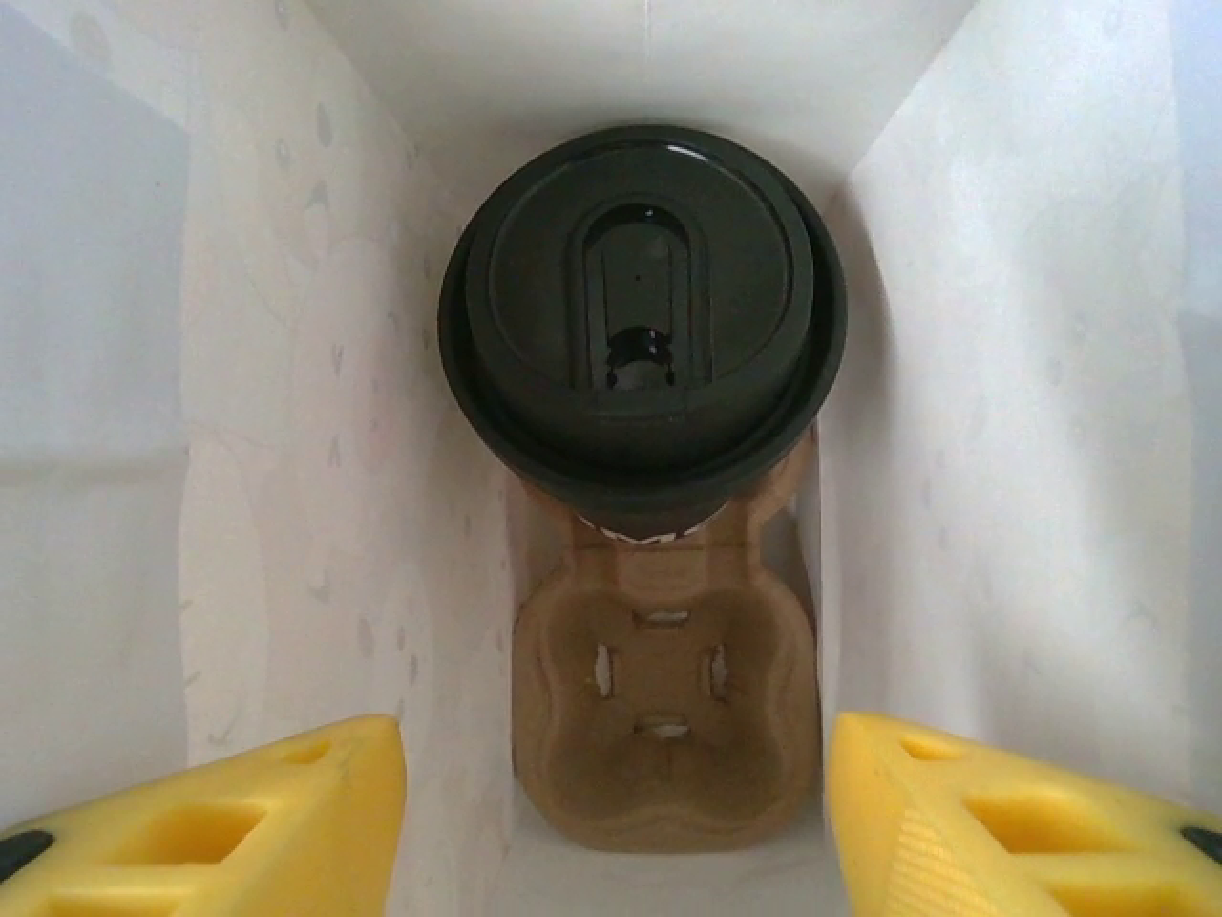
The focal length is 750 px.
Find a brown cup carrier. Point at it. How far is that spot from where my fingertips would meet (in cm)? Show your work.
Where the fingertips would meet: pixel (616, 750), depth ~ 9.3 cm
Brown cup carrier: pixel (669, 715), depth ~ 29.9 cm
Ahead = object depth - fingertip depth = 29.9 - 9.3 = 20.6 cm
Right of the fingertips ~ 2.2 cm
Down from the fingertips ~ 6.4 cm
Distance = sqrt(ahead**2 + right**2 + down**2) = sqrt(20.6**2 + 2.2**2 + 6.4**2) = 21.7 cm
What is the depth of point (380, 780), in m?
0.085
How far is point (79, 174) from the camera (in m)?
0.074
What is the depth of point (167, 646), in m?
0.089
